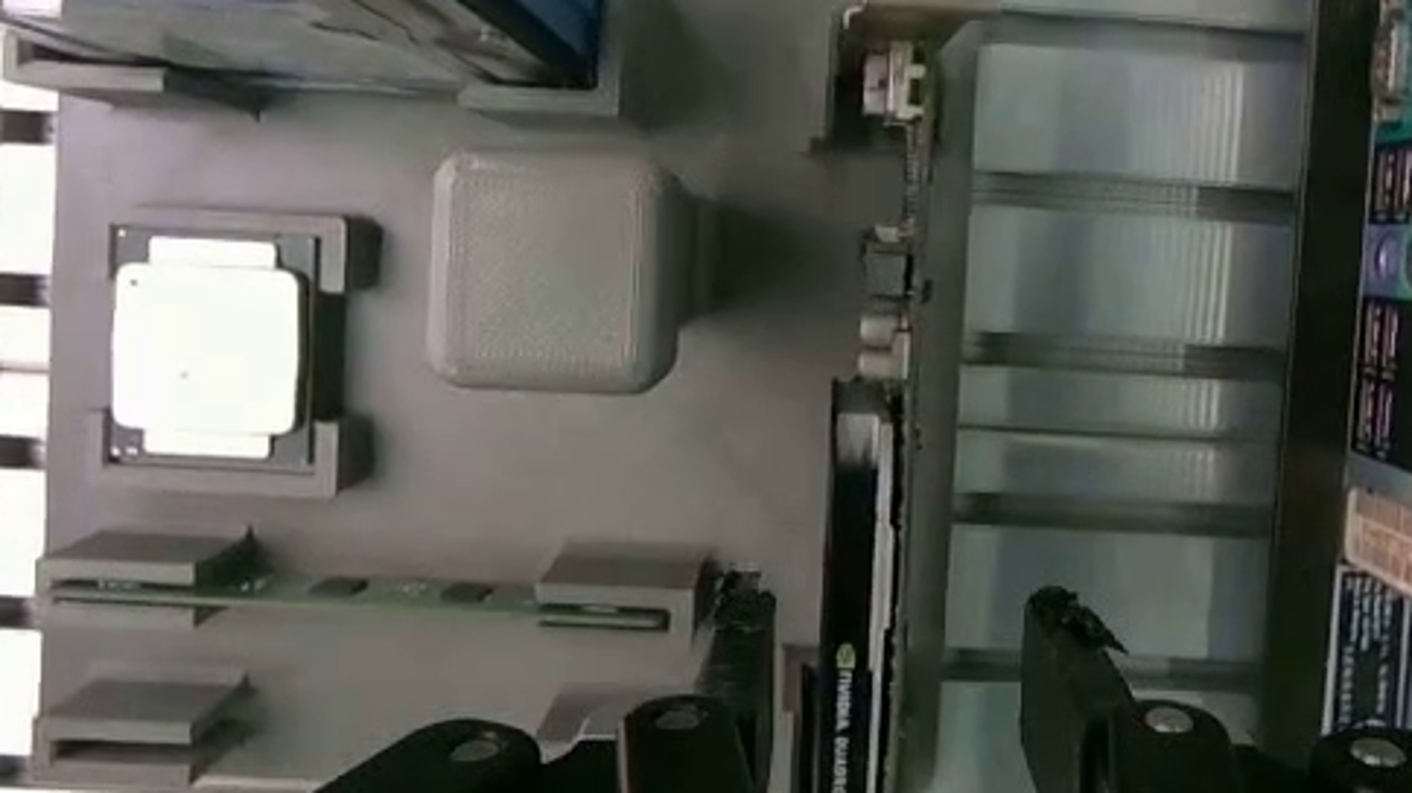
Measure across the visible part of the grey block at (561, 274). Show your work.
Physical size ≈ 2.8 cm
Edges: (561, 153), (561, 392)
Size in pixels = 392 - 153 = 239 px
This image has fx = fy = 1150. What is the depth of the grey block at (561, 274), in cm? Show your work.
Distance from the camera = focal length · physical size / size in pixels = 1150 · 2.8 / 239 = 13.5 cm
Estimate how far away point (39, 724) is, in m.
0.255
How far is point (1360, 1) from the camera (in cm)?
26.7
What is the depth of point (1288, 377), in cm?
27.1
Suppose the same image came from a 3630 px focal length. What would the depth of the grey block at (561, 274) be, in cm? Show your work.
Distance from the camera = focal length · physical size / size in pixels = 3630 · 2.8 / 239 = 42.5 cm
